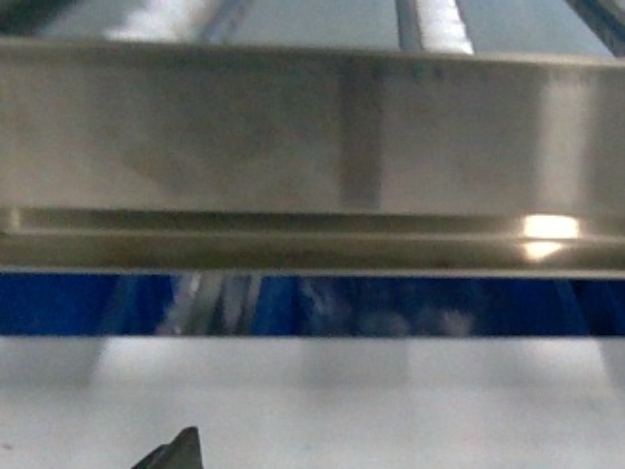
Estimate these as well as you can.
(1) How far is the spot at <332, 8> from the spot at <332, 403>? Use cm.
Solution: 32.6cm
(2) How far is the spot at <622, 418> from the spot at <23, 183>? Use cm.
Solution: 28.9cm
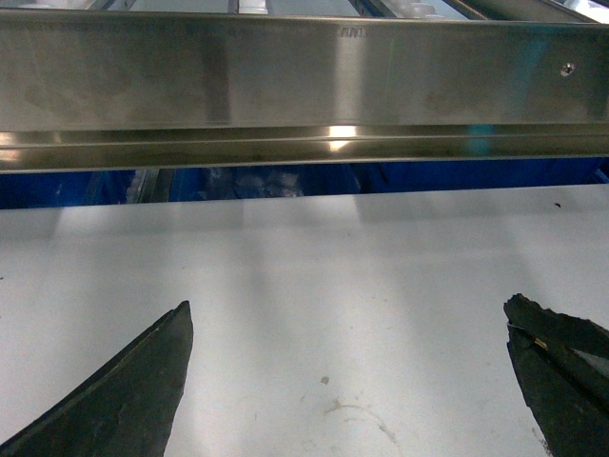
(3) How far is the spot at <389, 409> from the spot at <168, 245>? Use cm.
Solution: 21.6cm
(4) How far is the spot at <227, 375> from the spot at <288, 62>? Use cm.
Solution: 20.6cm
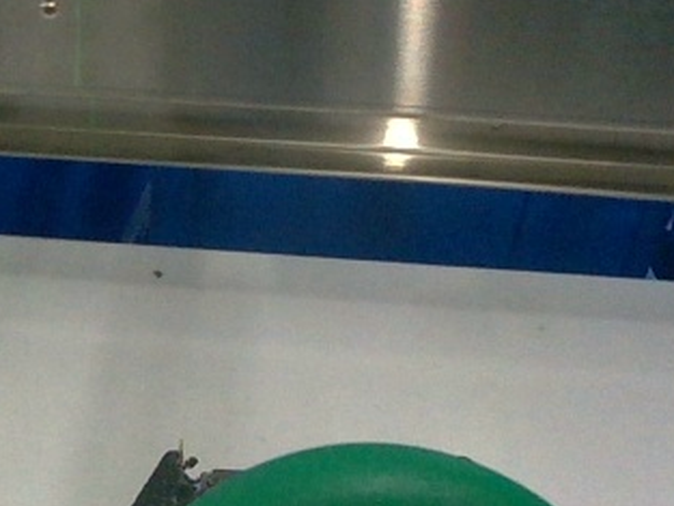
(5) How far is the spot at <33, 270> from the spot at <246, 369>? Use cm.
Solution: 14.0cm
(6) How far is the spot at <640, 31> from the spot at <610, 352>? Use cm.
Solution: 16.4cm
